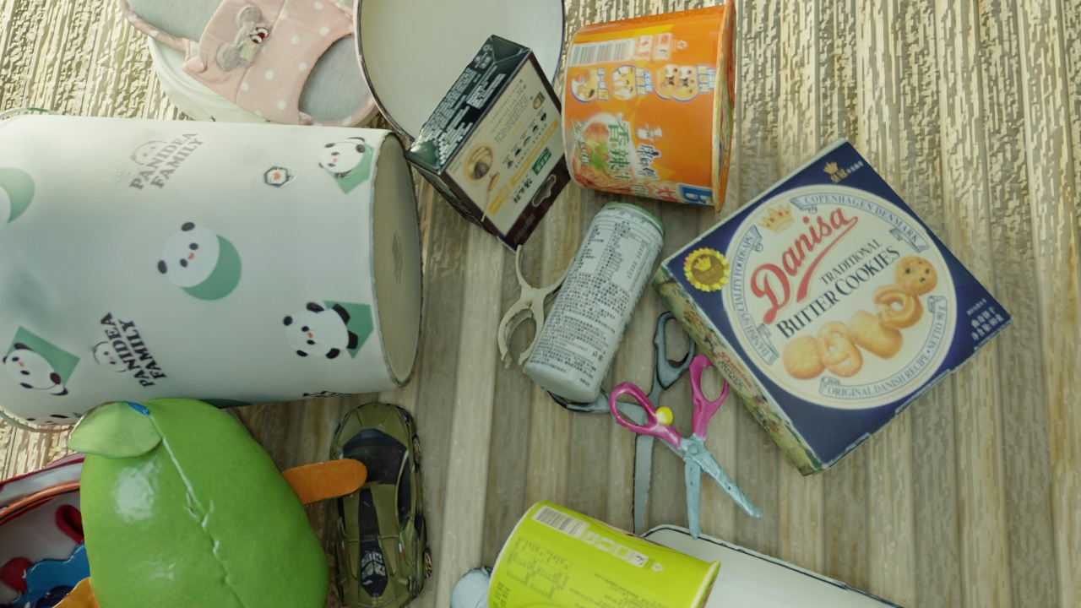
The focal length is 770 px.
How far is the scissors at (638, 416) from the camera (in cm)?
57.5
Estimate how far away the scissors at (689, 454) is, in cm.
55.2
